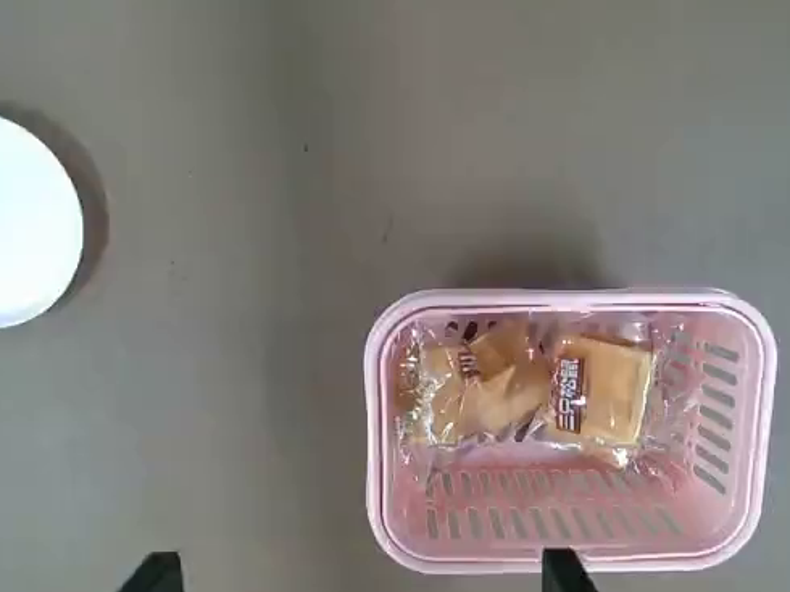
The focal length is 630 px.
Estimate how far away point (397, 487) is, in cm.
45.6
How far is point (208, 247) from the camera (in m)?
0.554
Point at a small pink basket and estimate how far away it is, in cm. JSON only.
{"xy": [487, 516], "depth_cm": 49.6}
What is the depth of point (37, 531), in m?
0.601
